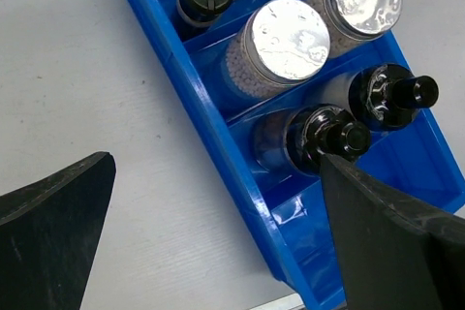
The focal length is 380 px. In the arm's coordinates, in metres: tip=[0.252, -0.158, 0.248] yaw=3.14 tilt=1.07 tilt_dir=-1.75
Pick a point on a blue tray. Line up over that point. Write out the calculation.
Blue tray: pixel (420, 153)
Going straight down, the gripper lands at: (151, 172)
Offset right in the picture ≈ 0.262 m
Offset up in the picture ≈ 0.020 m
Picture right, in the arm's axes = (cos(yaw), sin(yaw)) = (cos(3.14), sin(3.14)) = (-1.000, 0.002)
Picture up, in the arm's axes = (-sin(yaw), cos(yaw)) = (-0.002, -1.000)
Move = offset right × picture right + offset up × picture up = 0.262 × (-1.000, 0.002) + 0.020 × (-0.002, -1.000) = (-0.262, -0.019) m
Target = tip + move = (0.252, -0.158) + (-0.262, -0.019) = (-0.010, -0.177) m
Length of the move = √((-0.262)² + (-0.019)²) = 0.263 m
Lined up to begin with (within 0.02 m)? 0.263 ≥ 0.02, so no
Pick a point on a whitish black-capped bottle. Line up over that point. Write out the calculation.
Whitish black-capped bottle: pixel (291, 139)
Going straight down, the gripper lands at: (151, 172)
Offset right in the picture ≈ 0.096 m
Offset up in the picture ≈ 0.025 m
Picture right, in the arm's axes = (cos(yaw), sin(yaw)) = (cos(3.14), sin(3.14)) = (-1.000, 0.002)
Picture up, in the arm's axes = (-sin(yaw), cos(yaw)) = (-0.002, -1.000)
Move = offset right × picture right + offset up × picture up = 0.096 × (-1.000, 0.002) + 0.025 × (-0.002, -1.000) = (-0.096, -0.025) m
Target = tip + move = (0.252, -0.158) + (-0.096, -0.025) = (0.156, -0.183) m
Length of the move = √((-0.096)² + (-0.025)²) = 0.099 m
Lined up to begin with (within 0.02 m)? 0.099 ≥ 0.02, so no
